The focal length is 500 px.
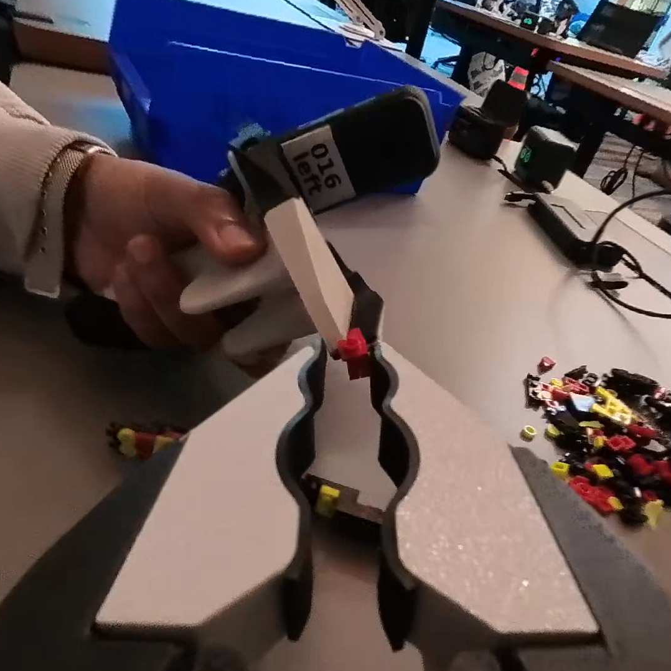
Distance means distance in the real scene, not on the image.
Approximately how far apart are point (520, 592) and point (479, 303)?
1.168 feet

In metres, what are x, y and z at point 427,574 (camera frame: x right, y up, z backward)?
(0.013, -0.034, -0.067)

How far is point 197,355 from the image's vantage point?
28.0 centimetres

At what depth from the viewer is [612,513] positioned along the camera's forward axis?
0.249 meters

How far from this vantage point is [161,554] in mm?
70

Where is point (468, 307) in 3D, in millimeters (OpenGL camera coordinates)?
(105, 17, -393)

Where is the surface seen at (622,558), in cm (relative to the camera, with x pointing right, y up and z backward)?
(4.2, -3.3, -6.8)

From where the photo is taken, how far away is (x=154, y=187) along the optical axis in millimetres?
233

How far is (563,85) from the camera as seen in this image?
2766 millimetres

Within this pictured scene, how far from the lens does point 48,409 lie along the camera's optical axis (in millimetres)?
229

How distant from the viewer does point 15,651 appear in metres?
0.058

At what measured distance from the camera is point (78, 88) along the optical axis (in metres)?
0.588

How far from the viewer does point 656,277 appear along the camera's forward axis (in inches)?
21.46
